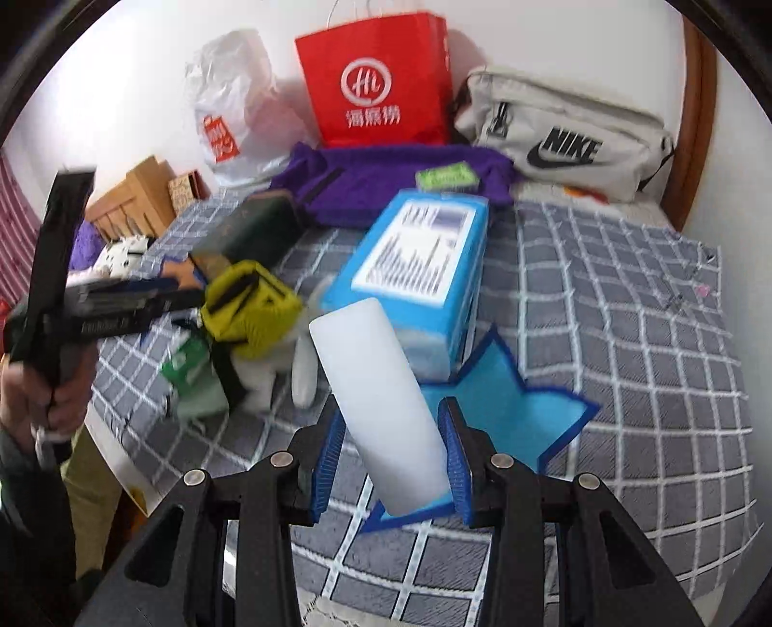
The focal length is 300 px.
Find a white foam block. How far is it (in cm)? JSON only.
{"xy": [374, 384], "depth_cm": 10.7}
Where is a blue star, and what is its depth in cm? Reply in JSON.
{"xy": [529, 423], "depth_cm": 17.1}
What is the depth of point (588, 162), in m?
0.32
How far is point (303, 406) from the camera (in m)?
0.20
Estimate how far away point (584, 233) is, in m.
0.29
